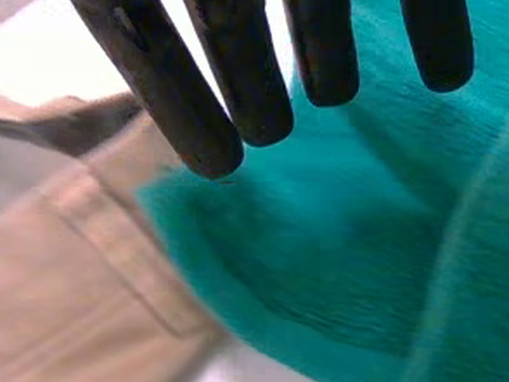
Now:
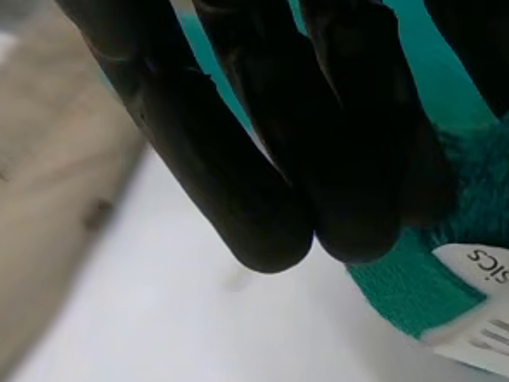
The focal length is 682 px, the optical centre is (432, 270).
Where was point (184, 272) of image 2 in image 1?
out of view
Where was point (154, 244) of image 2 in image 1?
out of view
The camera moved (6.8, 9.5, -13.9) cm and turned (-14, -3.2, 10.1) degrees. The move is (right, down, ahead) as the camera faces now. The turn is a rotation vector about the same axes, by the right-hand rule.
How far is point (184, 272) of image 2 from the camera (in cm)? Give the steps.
In image 1: out of view, so can't triangulate
Depth by eye ≈ 30.0 cm
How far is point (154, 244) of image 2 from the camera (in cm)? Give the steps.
In image 1: out of view, so can't triangulate
Depth by eye ≈ 30.9 cm
